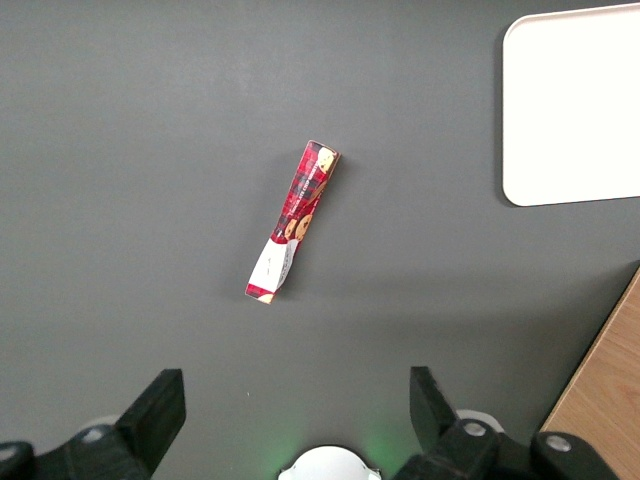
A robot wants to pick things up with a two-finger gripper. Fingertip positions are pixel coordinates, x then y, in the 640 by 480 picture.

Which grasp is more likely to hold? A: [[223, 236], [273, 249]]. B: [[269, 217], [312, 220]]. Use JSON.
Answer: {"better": "B", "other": "finger_hits_object"}

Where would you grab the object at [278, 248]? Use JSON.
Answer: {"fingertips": [[266, 216], [311, 228]]}

